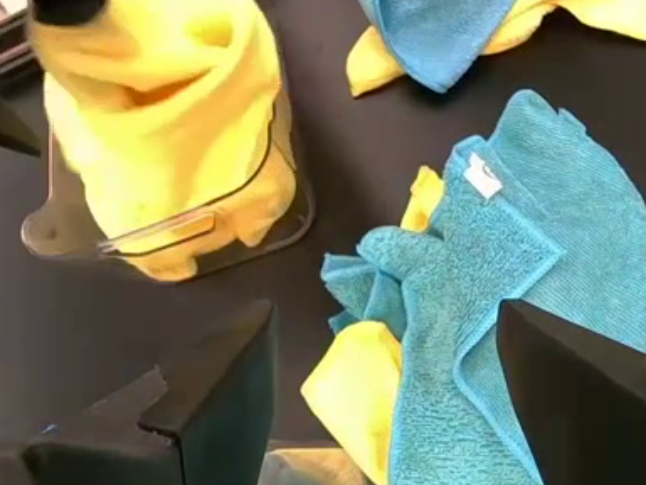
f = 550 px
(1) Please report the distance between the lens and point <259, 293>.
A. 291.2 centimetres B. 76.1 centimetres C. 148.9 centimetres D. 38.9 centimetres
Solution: D. 38.9 centimetres
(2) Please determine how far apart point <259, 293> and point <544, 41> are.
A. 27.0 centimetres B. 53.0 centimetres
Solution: A. 27.0 centimetres
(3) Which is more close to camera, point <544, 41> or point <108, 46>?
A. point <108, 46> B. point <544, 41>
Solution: A. point <108, 46>
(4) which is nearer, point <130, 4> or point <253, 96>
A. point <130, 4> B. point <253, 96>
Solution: A. point <130, 4>
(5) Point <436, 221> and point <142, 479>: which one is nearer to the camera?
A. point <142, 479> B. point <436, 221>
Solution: A. point <142, 479>
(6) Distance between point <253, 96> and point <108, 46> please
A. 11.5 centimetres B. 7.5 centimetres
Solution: B. 7.5 centimetres
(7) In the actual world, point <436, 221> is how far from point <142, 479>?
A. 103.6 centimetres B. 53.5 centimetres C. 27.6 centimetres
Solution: C. 27.6 centimetres
